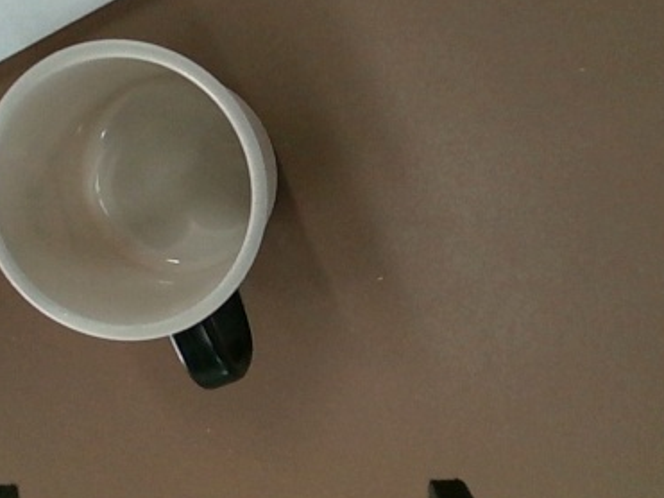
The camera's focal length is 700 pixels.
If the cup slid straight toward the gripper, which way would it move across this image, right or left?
Right.
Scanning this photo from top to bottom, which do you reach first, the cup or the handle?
The cup.
